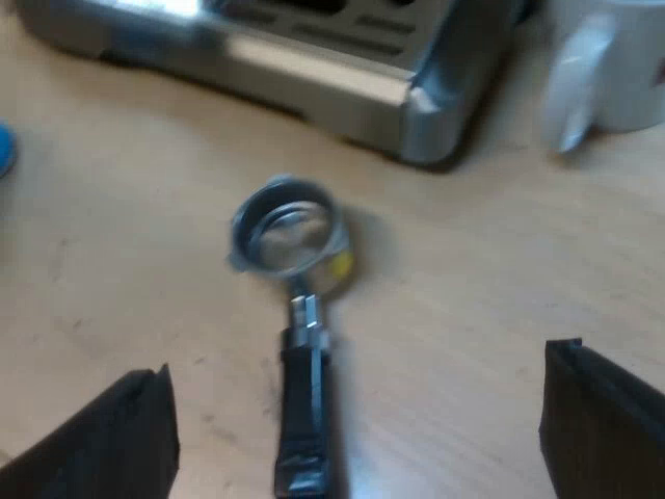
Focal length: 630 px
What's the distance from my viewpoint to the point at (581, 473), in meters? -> roughly 0.095 meters
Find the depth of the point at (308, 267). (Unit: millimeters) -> roughly 308 millimeters
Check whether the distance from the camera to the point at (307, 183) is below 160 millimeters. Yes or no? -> no
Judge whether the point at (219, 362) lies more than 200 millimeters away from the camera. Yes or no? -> yes
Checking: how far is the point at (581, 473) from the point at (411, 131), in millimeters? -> roughly 261 millimeters
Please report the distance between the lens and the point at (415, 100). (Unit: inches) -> roughly 12.8 inches
